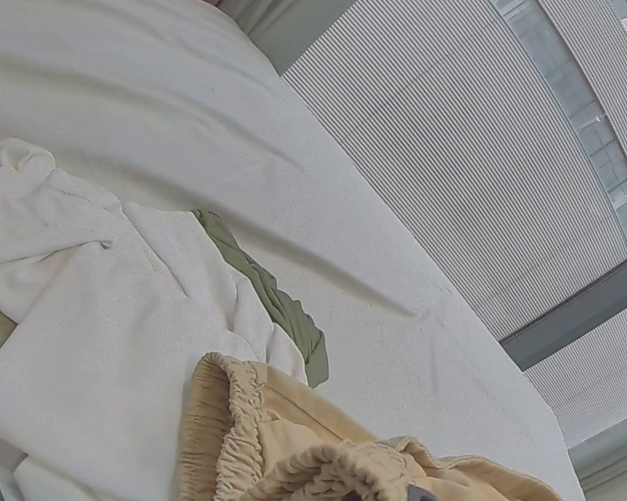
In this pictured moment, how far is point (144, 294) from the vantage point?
18.6 centimetres

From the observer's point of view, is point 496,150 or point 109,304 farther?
point 496,150

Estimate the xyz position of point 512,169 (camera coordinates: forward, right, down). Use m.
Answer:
(1.085, 0.651, -0.291)

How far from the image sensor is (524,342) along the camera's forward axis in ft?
4.134

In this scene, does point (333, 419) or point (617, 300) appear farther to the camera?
point (617, 300)

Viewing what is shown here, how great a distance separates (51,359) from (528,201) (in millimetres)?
1316

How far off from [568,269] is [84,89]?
1483 millimetres

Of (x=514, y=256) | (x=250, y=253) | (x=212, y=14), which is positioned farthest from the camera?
(x=514, y=256)

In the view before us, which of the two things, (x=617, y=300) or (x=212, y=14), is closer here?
(x=212, y=14)

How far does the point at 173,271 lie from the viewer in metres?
0.224

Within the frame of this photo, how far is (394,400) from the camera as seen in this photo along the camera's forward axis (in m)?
0.375

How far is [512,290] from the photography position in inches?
49.01

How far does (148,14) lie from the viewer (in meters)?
0.523

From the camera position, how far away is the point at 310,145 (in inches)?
29.62

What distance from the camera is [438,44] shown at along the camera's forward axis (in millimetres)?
991

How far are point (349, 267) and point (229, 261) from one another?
23.6cm

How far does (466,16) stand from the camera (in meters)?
0.945

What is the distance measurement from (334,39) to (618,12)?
0.937m

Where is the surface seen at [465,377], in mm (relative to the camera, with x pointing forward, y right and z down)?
(611, 285, 239)

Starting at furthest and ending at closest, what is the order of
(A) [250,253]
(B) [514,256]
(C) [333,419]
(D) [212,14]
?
(B) [514,256]
(D) [212,14]
(A) [250,253]
(C) [333,419]

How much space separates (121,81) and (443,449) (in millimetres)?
561

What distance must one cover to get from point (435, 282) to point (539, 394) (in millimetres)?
886

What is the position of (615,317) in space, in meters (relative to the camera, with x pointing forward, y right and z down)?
(1.085, 1.179, 0.233)
